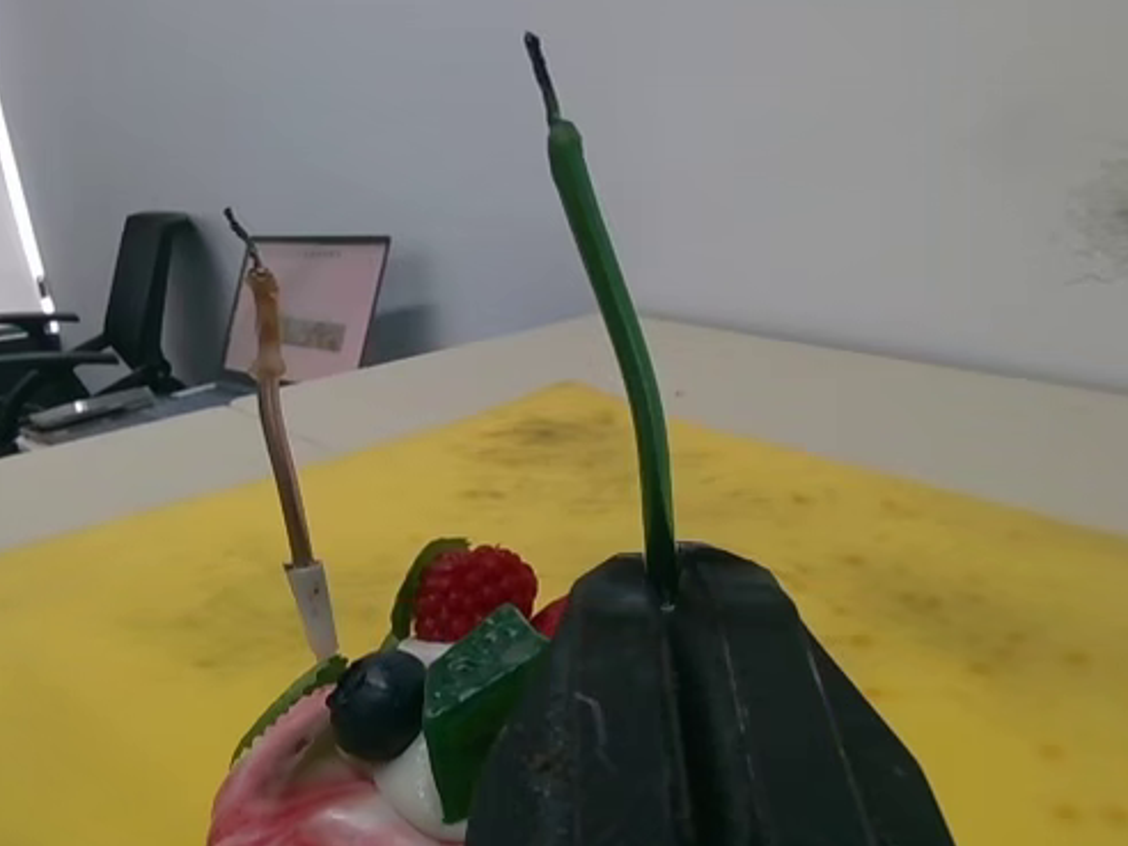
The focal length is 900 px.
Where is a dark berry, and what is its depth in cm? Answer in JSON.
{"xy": [374, 705], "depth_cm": 11.8}
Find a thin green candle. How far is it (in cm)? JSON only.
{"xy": [565, 143], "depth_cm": 8.4}
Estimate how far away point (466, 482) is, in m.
0.425
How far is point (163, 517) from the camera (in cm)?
40.2
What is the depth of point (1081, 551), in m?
0.336
